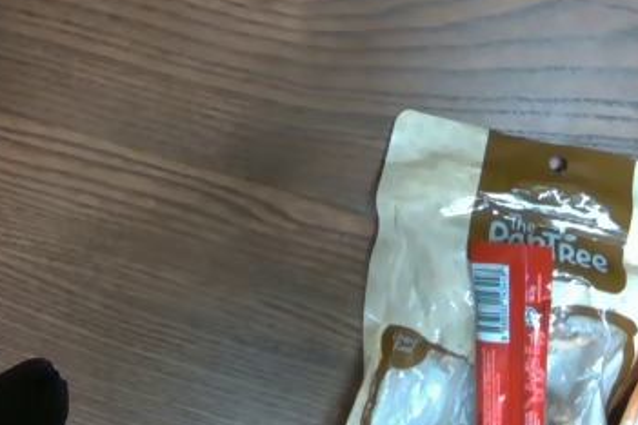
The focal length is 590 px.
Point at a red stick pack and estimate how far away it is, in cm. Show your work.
Pixel: (508, 266)
Endpoints: (477, 376), (546, 376)
Span in pixels = 546 - 477 = 69 px
True span ~ 2.8 cm
Distance = focal length * true span / span in pixels = 590 * 2.8 / 69 = 23.9 cm
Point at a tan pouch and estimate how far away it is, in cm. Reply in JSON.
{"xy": [477, 186], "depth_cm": 26.5}
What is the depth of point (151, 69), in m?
0.284
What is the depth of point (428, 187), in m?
0.266
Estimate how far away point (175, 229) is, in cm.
28.9
